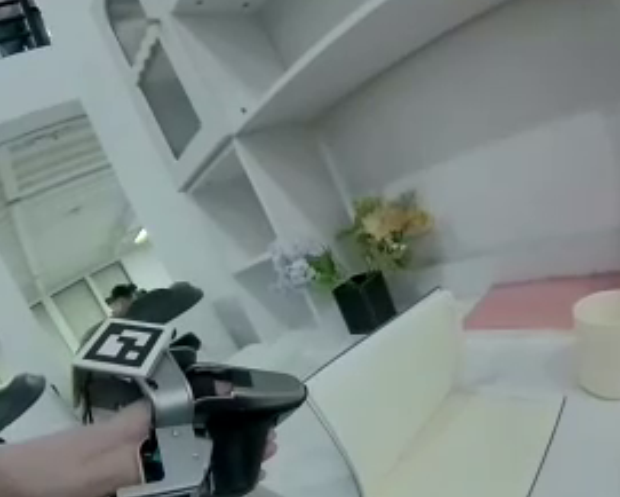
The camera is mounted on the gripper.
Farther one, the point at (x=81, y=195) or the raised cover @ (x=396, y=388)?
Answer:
point at (x=81, y=195)
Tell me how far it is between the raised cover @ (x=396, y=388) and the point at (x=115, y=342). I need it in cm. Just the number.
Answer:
28.0
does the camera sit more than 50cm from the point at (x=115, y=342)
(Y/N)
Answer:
N
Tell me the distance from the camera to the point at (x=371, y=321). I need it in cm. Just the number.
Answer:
73.4
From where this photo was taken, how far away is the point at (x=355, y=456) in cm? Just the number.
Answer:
29.2
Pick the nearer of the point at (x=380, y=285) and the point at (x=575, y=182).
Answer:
point at (x=575, y=182)
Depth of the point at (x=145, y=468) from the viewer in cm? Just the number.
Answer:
19.2
